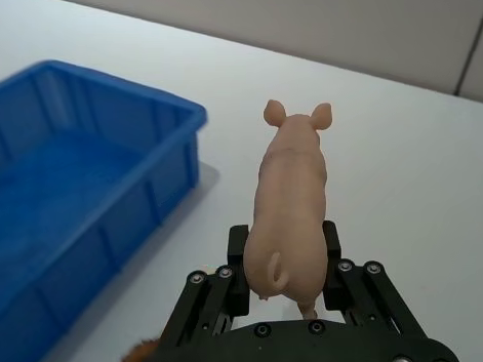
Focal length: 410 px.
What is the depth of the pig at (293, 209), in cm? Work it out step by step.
True size ≈ 2.8 cm
Edges: (254, 207), (325, 211)
Size in the image = √((325 - 254)² + (211 - 207)²) = 71 px
Distance = focal length · true size / size in the image = 410 · 2.8 / 71 = 16.2 cm
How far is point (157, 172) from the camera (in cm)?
28.7
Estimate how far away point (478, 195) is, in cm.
36.0
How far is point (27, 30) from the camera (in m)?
0.58
